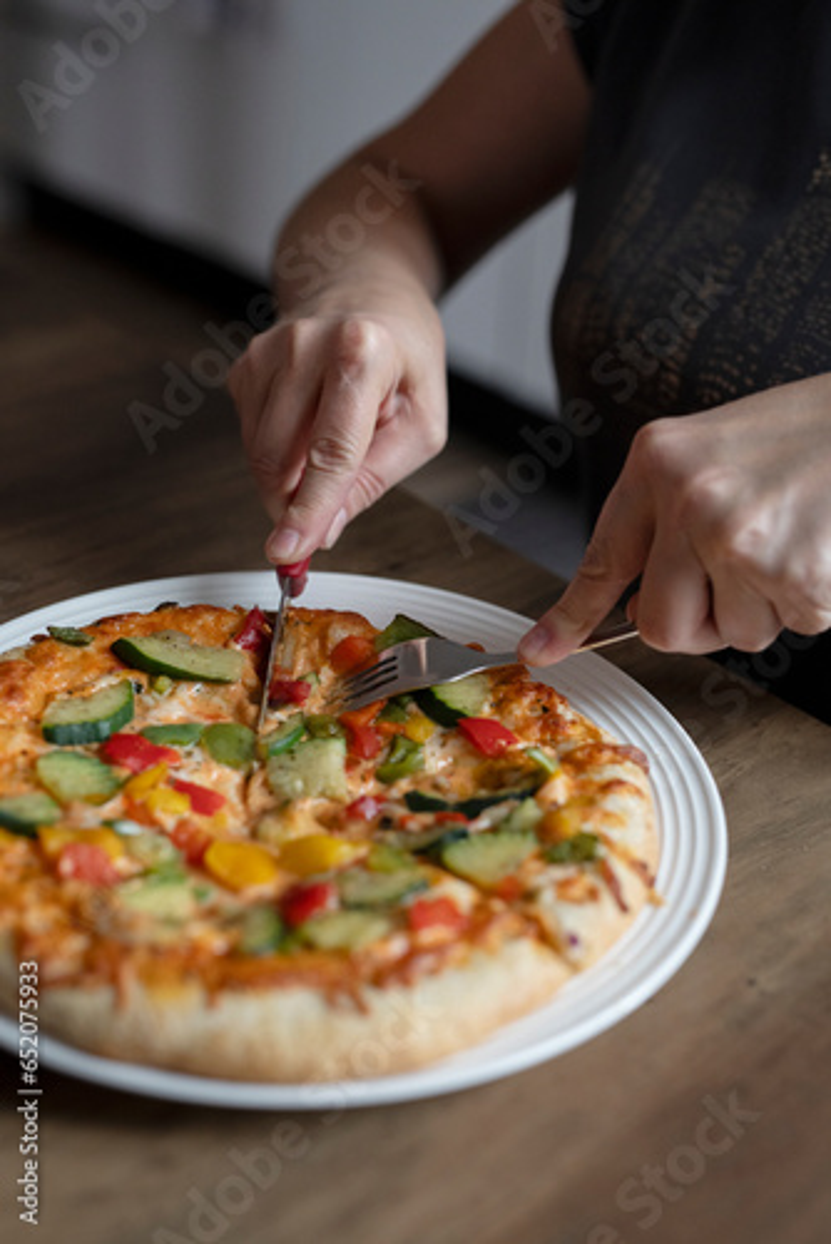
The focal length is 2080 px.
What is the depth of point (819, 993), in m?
0.75
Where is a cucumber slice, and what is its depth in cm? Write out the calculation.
Pixel: (466, 804)
Edge pixels: (406, 804), (533, 794)
Apparent size = √((533 − 406)² + (804 − 794)²) = 127 px
Physical size ≈ 4.8 cm
Distance = focal length × physical size ÷ apparent size = 2080 × 4.8 ÷ 127 = 78.6 cm
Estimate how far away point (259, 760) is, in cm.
81.6
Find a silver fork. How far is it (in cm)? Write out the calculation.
Pixel: (439, 665)
Edge pixels: (337, 687), (635, 628)
Apparent size = √((635 − 337)² + (687 − 628)²) = 304 px
Physical size ≈ 12.6 cm
Distance = focal length × physical size ÷ apparent size = 2080 × 12.6 ÷ 304 = 86.2 cm
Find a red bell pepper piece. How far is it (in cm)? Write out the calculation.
Pixel: (138, 752)
Edge pixels: (103, 747), (180, 757)
Apparent size = √((180 − 103)² + (757 − 747)²) = 78 px
Physical size ≈ 3.0 cm
Distance = focal length × physical size ÷ apparent size = 2080 × 3.0 ÷ 78 = 80.0 cm
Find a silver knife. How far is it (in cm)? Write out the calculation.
Pixel: (284, 593)
Edge pixels: (257, 732), (294, 563)
Apparent size = √((294 − 257)² + (732 − 563)²) = 173 px
Physical size ≈ 7.5 cm
Distance = focal length × physical size ÷ apparent size = 2080 × 7.5 ÷ 173 = 90.2 cm
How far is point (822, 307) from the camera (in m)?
0.96
